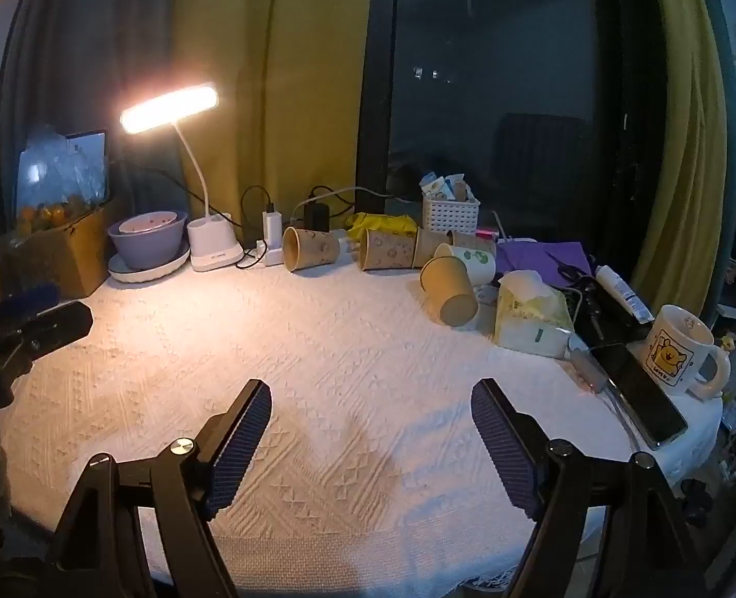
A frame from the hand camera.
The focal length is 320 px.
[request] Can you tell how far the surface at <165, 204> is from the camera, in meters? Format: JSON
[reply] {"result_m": 0.537}
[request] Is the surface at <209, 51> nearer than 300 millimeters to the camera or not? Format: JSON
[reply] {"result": false}
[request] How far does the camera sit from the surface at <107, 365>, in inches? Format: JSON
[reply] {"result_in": 11.0}
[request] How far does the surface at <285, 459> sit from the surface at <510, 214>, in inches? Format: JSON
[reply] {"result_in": 33.2}
